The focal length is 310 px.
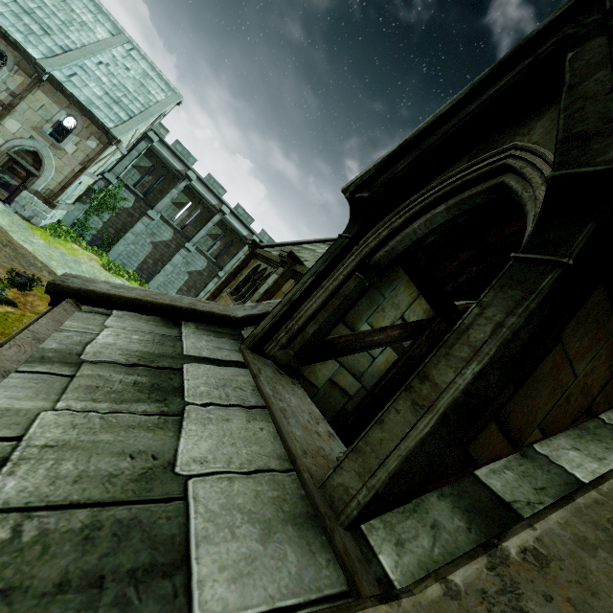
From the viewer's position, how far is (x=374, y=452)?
1684 millimetres

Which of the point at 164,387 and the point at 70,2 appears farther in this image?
the point at 70,2

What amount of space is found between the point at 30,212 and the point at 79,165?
4.10 m

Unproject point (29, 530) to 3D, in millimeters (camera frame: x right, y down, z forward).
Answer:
(-1060, 855, 1172)

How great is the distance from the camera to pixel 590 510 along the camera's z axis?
1.42 metres

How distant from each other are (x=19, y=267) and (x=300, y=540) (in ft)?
60.8

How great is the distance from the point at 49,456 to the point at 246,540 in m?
1.05

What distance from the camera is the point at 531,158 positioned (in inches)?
106

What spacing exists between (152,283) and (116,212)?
617 centimetres

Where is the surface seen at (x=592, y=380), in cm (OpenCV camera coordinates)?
(208, 54, 223)

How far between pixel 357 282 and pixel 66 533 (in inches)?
123

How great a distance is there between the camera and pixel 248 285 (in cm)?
1192

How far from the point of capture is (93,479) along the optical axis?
1461 mm

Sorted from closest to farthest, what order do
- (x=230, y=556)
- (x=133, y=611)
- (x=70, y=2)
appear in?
1. (x=133, y=611)
2. (x=230, y=556)
3. (x=70, y=2)

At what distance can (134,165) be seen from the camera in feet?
79.3

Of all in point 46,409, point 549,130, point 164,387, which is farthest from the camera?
point 549,130

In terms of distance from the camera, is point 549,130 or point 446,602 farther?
point 549,130

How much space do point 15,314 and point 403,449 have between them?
13.2m

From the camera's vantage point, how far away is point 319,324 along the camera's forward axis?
360cm

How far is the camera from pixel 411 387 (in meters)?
1.79

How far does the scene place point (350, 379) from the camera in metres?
4.40

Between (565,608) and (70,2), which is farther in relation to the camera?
(70,2)

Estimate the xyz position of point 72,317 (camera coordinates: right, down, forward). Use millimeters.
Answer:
(-2428, 114, 3178)
